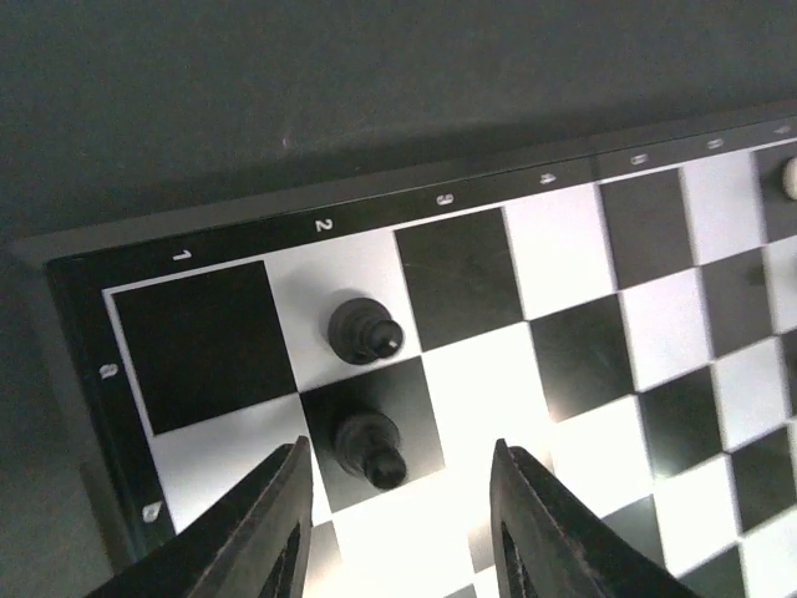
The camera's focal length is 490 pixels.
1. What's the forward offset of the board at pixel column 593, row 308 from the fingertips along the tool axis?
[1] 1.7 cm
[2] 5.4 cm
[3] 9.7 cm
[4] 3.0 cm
[2] 5.4 cm
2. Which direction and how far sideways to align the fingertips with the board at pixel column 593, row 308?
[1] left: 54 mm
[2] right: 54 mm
[2] right: 54 mm
